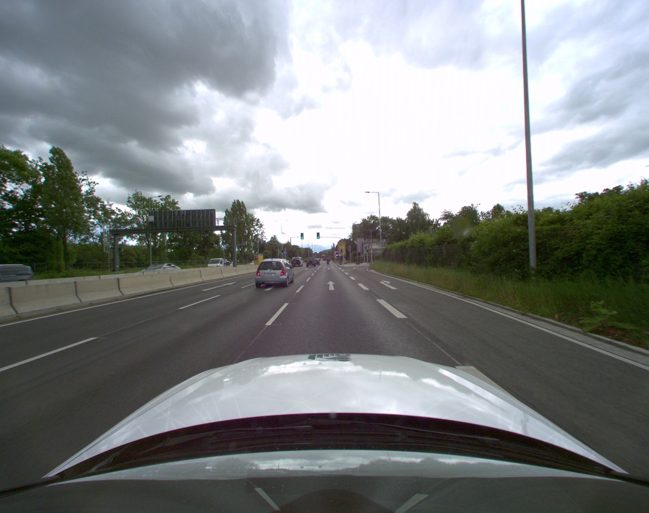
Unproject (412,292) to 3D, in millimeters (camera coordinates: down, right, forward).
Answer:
(1561, 3866, 11327)

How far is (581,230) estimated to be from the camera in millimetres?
7431

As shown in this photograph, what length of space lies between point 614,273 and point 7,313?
16.4 metres

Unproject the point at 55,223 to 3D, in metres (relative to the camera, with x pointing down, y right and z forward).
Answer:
(-3.30, -27.47, 26.65)

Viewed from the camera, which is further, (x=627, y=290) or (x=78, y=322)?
(x=78, y=322)

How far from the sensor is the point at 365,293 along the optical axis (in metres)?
11.4

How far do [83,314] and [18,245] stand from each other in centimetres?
3378

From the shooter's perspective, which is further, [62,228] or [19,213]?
[19,213]

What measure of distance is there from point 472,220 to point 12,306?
77.7 m

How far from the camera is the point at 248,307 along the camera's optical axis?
8.44 metres

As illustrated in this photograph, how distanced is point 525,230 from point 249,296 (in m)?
11.2

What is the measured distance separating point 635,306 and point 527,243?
13.9 feet

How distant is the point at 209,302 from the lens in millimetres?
9425

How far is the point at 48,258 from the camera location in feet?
101

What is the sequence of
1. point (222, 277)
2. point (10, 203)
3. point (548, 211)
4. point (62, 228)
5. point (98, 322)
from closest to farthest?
1. point (98, 322)
2. point (548, 211)
3. point (222, 277)
4. point (62, 228)
5. point (10, 203)

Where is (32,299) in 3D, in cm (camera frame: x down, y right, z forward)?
(124, -856, 766)

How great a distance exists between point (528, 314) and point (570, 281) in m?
1.32

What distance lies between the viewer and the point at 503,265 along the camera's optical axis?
32.5 feet

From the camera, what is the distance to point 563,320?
6.06 meters

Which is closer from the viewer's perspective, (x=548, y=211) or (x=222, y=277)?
(x=548, y=211)

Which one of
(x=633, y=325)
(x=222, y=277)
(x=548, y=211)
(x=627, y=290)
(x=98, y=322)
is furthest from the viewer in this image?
(x=222, y=277)

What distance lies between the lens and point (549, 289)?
725 cm

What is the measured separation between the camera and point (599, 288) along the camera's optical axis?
6.00m
